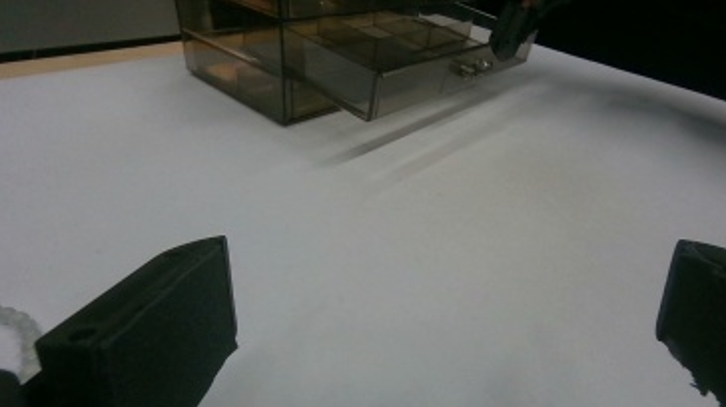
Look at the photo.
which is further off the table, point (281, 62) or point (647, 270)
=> point (281, 62)
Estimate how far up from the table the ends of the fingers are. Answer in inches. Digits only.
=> 3
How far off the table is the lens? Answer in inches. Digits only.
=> 6
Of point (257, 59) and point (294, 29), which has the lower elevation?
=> point (257, 59)
